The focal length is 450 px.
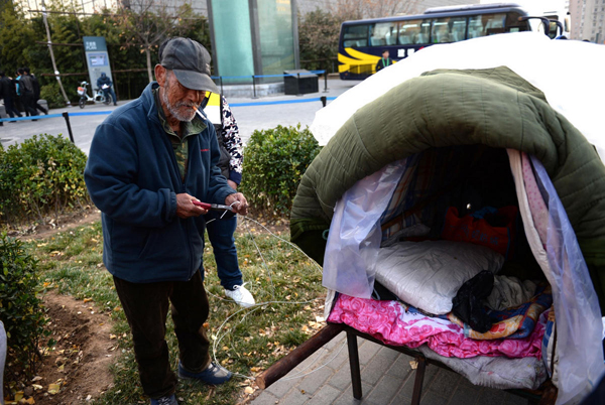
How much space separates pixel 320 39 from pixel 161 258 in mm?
29864

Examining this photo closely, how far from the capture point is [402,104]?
181 cm

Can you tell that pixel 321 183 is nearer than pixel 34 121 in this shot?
Yes

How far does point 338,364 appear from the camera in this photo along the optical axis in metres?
3.17

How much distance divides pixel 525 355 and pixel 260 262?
297cm

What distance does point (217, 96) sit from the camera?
3.41 meters

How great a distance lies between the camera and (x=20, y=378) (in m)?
3.02

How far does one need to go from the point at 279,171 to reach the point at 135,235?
3.08 m

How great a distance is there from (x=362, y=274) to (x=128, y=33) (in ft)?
77.3

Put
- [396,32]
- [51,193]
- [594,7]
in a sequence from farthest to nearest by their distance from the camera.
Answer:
[396,32] > [594,7] > [51,193]

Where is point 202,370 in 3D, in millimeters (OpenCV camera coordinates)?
(-665, 1113, 2951)

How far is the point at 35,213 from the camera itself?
5.86 metres

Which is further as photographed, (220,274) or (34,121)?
(34,121)

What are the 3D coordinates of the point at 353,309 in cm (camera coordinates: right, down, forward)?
(28, 58, 241)

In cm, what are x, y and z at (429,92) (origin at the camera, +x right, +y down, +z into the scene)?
(50, -43, 174)

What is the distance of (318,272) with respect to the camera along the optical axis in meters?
4.36

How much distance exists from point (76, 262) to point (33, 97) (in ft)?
46.2

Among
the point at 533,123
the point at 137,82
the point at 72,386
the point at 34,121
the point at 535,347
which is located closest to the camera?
the point at 533,123

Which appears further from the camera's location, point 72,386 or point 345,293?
point 72,386

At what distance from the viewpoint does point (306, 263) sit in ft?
14.9

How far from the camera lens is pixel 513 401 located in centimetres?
270

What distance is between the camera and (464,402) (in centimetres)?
272

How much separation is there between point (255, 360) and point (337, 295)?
1098 mm
